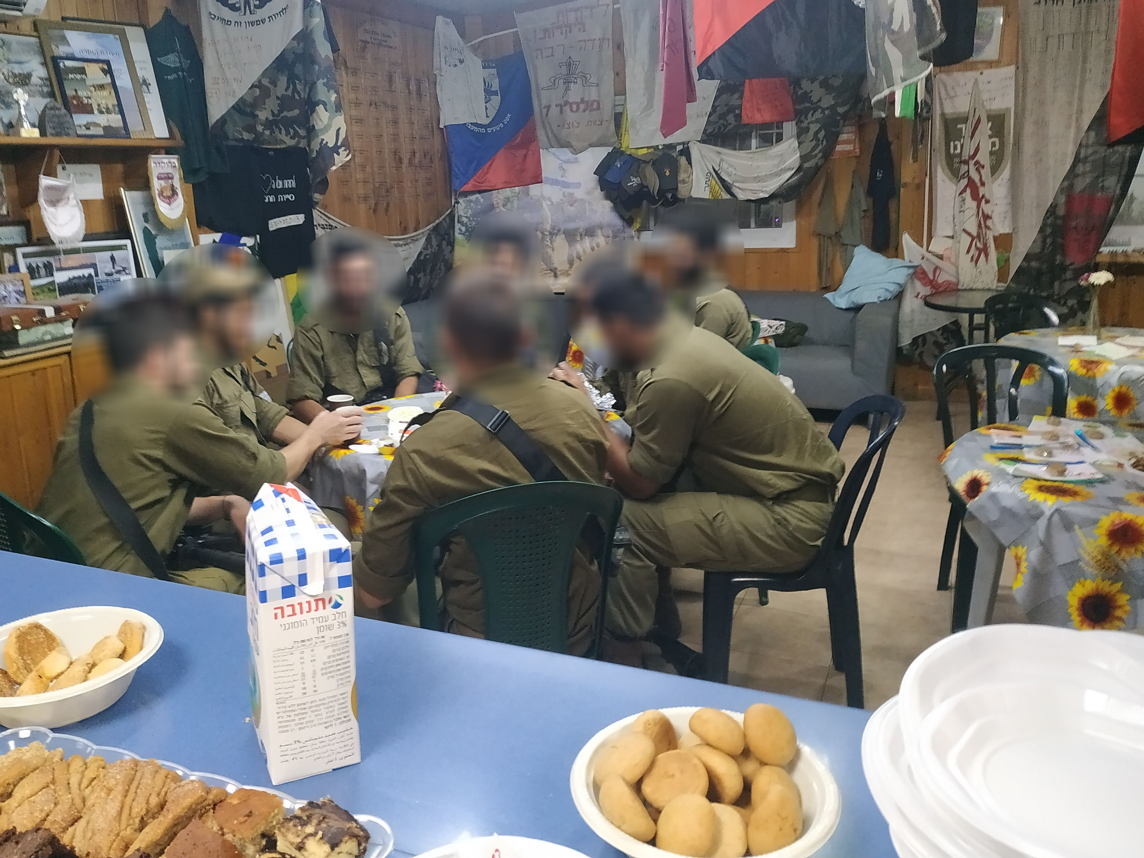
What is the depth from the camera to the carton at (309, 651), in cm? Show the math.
Edge pixels: (289, 482), (301, 778)
Actual size parallel to the image plane ≈ 26.0 cm
Size in pixels = √((301 − 289)² + (778 − 482)²) = 296 px
Focal length ≈ 900 px
Depth = focal length × actual size ÷ size in pixels = 900 × 26.0 ÷ 296 = 79.1 cm
